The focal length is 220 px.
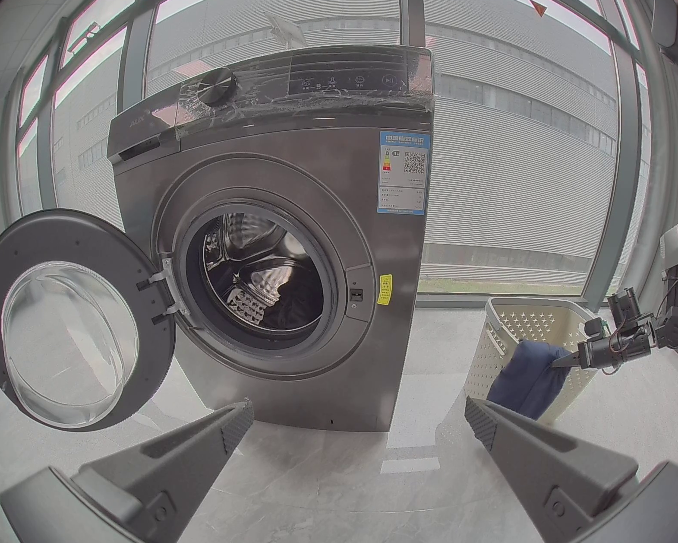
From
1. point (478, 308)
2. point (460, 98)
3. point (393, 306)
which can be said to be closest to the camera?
point (393, 306)

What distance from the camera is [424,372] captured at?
2.467 feet

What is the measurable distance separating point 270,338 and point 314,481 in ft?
1.277

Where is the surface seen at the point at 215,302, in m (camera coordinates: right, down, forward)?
(-0.288, 0.067, 0.487)

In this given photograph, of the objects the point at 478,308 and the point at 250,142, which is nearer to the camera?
the point at 250,142

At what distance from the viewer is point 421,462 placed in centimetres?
44.8

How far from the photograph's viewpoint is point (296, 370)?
1.514ft

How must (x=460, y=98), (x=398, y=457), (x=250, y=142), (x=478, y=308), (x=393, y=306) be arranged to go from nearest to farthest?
1. (x=250, y=142)
2. (x=393, y=306)
3. (x=398, y=457)
4. (x=460, y=98)
5. (x=478, y=308)

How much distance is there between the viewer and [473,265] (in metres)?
1.133

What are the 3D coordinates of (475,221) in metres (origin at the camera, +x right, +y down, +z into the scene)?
(0.705, -0.270, 1.041)

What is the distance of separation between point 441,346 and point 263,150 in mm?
938

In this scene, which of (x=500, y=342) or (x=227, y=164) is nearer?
(x=227, y=164)

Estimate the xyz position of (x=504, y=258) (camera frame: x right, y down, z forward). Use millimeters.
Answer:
(942, -91, 1097)

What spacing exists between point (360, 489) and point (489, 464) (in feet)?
1.185

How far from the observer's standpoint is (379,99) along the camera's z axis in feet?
0.788

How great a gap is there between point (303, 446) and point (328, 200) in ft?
2.055

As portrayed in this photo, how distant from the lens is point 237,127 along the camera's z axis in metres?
0.276

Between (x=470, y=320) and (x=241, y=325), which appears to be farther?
(x=470, y=320)

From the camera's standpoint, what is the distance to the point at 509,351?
408mm

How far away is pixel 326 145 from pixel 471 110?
3.404 feet

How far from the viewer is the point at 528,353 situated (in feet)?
1.129

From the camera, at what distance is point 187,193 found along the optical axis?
334 mm

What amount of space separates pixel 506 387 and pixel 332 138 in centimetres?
57.7
